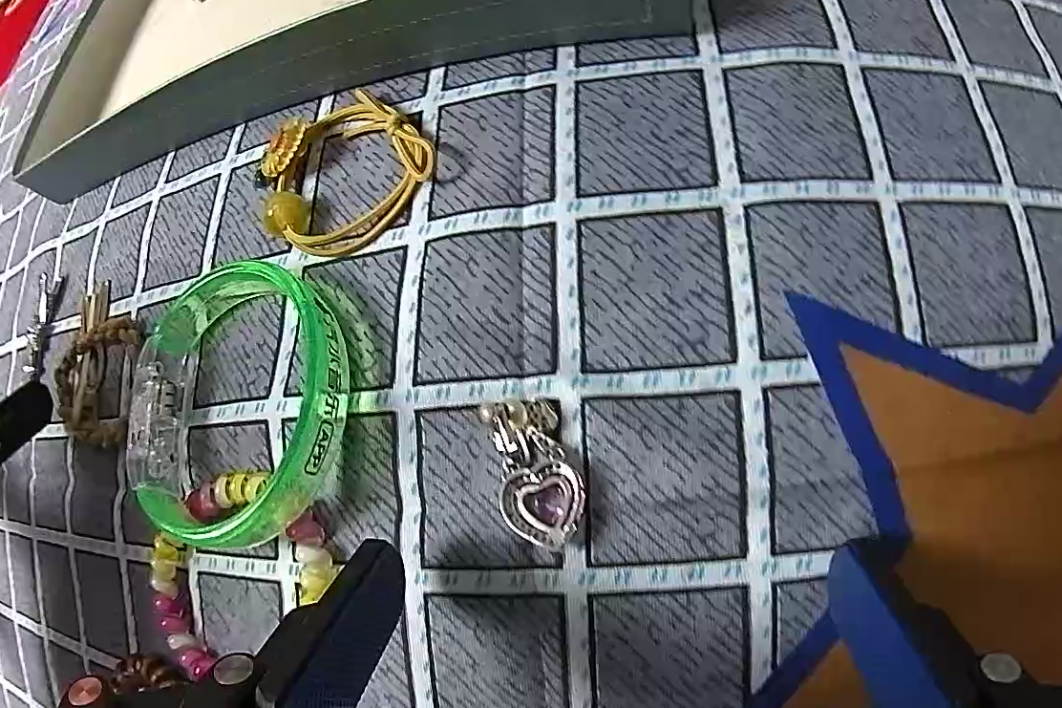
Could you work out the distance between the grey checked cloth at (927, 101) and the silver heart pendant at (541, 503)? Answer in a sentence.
The Euclidean distance from the grey checked cloth at (927, 101) to the silver heart pendant at (541, 503) measures 14 centimetres.
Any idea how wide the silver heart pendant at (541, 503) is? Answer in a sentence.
The silver heart pendant at (541, 503) is approximately 2 centimetres in width.
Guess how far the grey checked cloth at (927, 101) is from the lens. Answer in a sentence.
The grey checked cloth at (927, 101) has a depth from the camera of 13 centimetres.
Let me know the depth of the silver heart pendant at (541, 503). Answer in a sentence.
The camera sees the silver heart pendant at (541, 503) at a depth of 12 centimetres.
